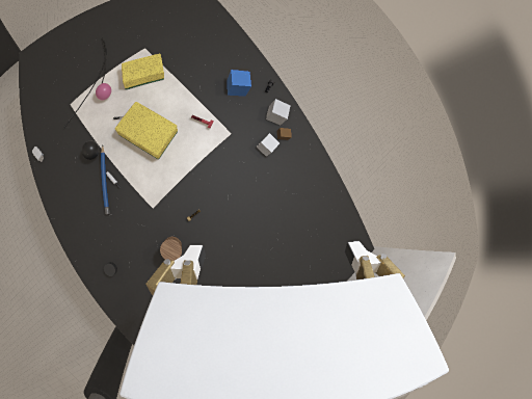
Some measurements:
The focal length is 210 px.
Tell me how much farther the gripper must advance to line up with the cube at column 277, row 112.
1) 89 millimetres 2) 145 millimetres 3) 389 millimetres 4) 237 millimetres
3
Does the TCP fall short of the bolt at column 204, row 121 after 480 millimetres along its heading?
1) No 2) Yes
1
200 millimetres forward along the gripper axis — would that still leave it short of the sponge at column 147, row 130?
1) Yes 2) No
1
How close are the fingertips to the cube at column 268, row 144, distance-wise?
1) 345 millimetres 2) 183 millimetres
1
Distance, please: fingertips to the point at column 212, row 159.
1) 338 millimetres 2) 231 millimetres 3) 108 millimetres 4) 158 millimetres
1
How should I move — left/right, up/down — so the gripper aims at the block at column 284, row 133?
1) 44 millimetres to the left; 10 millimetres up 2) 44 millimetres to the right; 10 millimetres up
2
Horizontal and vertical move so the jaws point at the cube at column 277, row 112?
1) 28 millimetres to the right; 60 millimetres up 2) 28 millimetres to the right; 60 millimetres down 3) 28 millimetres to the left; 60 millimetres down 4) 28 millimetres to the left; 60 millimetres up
1
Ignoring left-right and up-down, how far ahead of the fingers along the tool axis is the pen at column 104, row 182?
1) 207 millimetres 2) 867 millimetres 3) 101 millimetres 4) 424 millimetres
1
